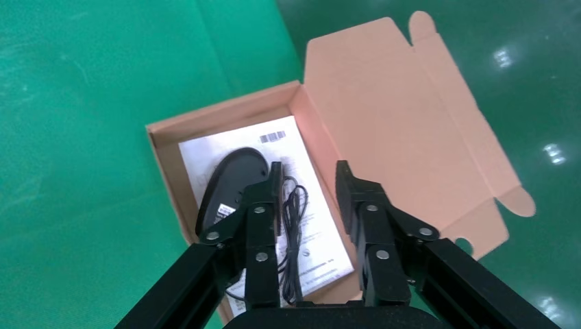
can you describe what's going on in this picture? a two-fingered gripper is hovering over a brown cardboard box with its lid folded back. inside the box there's a rounded black object, a bundled black cable and some white printed paper or packaging. the box sits on a green surface, with a shinier dark green area beyond it.
Let me know whether the surface at (x=388, y=269) is farther from the camera than 0.1 meters. no
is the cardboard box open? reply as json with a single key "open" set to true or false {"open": true}
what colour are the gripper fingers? black
